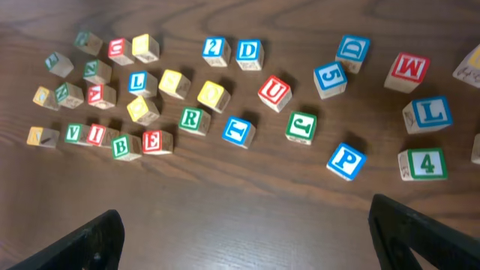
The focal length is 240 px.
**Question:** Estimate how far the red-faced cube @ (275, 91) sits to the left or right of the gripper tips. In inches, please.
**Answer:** Close to 1.8 in right.

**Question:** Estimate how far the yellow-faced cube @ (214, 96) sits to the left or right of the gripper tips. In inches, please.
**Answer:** Close to 1.3 in left.

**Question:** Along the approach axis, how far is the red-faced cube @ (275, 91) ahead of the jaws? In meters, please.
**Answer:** Something like 0.222 m.

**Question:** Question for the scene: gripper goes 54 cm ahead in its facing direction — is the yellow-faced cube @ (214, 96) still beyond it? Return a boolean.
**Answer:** false

